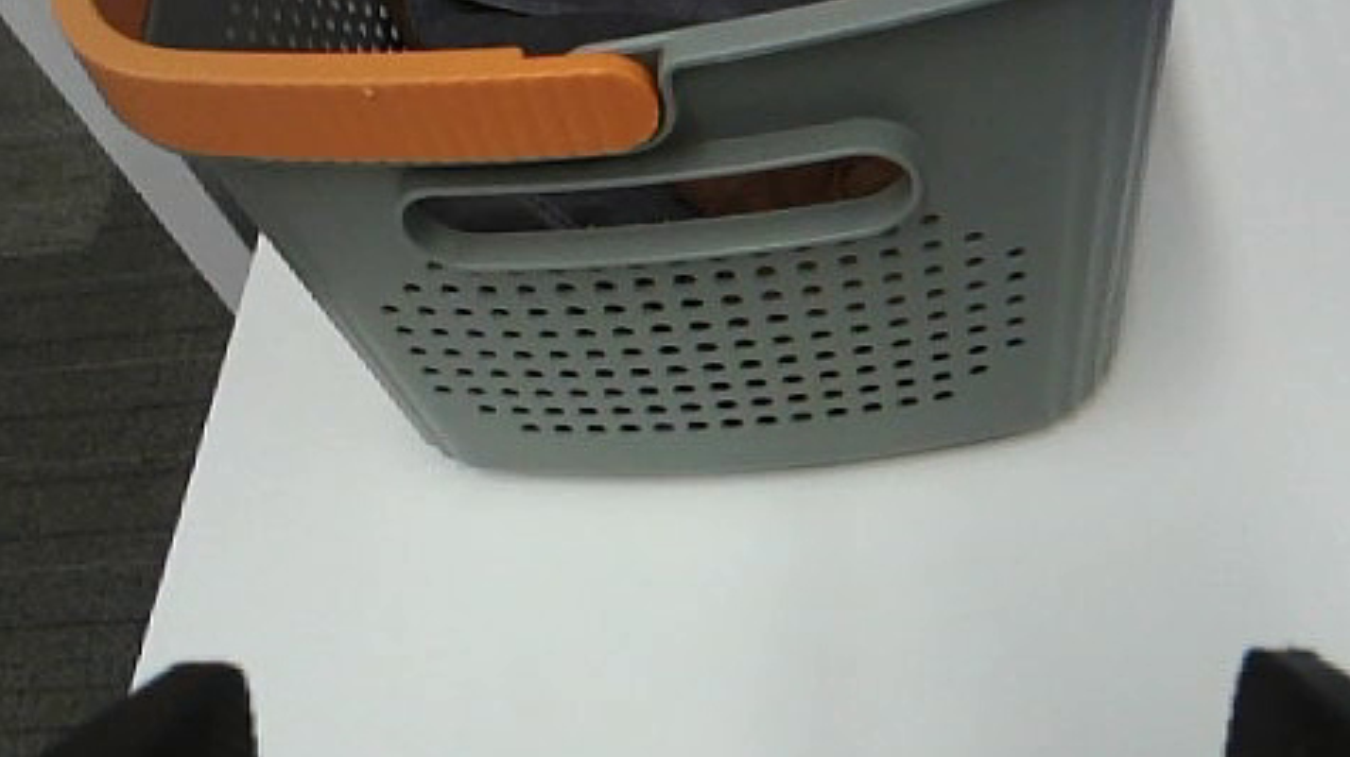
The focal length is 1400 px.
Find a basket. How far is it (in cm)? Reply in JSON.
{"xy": [943, 310], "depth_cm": 36.6}
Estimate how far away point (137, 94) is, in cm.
29.8
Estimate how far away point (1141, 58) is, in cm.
30.5
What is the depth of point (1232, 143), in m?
0.48
